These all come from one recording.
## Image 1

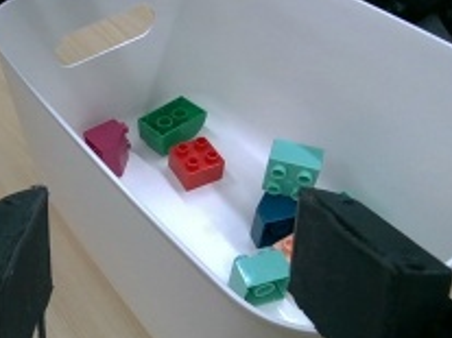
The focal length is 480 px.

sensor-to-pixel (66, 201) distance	11 inches
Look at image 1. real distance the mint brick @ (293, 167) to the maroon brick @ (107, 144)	5 inches
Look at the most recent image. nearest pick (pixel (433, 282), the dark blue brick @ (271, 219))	pixel (433, 282)
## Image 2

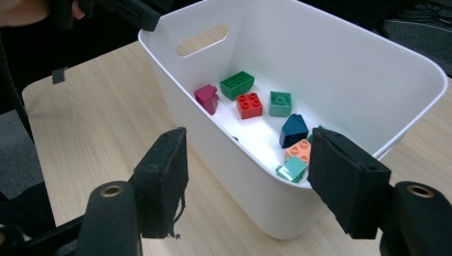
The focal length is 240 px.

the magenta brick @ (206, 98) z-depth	14 inches
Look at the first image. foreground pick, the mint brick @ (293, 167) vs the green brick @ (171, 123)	the mint brick
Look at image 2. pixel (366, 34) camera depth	9 inches
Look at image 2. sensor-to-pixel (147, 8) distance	10 inches
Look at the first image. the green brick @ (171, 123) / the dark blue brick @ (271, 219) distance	5 inches
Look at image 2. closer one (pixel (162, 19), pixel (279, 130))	pixel (162, 19)
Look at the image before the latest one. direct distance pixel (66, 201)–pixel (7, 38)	4 inches
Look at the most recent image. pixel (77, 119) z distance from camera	15 inches
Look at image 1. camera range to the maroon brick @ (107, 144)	14 inches
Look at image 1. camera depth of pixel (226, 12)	14 inches
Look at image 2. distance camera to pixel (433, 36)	61 inches
